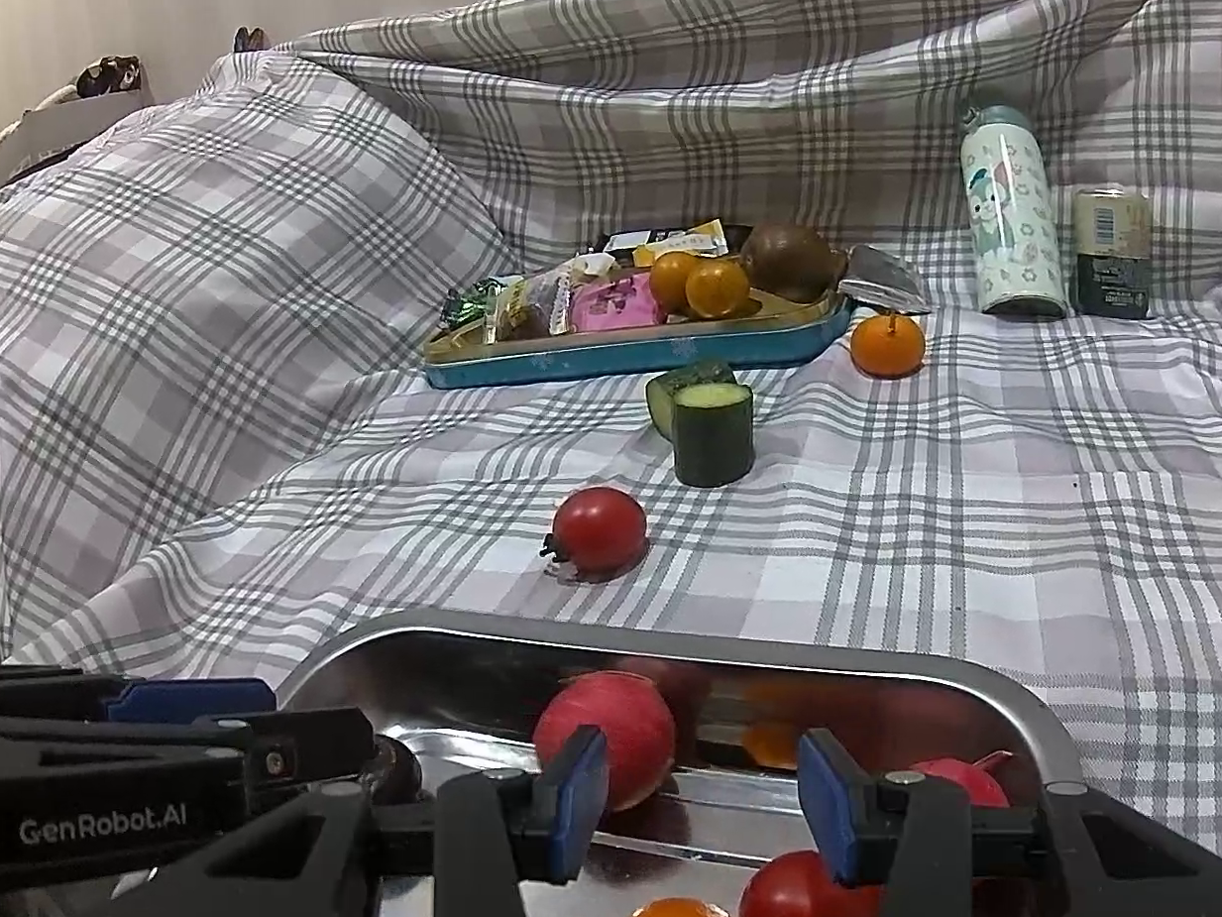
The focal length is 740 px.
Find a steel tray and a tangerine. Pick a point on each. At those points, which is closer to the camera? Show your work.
Steel tray: at (1005, 696), depth ~ 19.2 cm
Tangerine: at (888, 344), depth ~ 39.1 cm
Comparison: 19.2 < 39.1
Closer: steel tray
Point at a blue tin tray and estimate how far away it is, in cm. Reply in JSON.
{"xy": [628, 359], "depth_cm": 45.3}
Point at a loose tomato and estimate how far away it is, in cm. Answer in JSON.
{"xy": [601, 529], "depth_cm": 27.6}
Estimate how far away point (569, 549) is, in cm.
27.7
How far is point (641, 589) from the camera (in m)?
0.28
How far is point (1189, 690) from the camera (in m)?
0.19
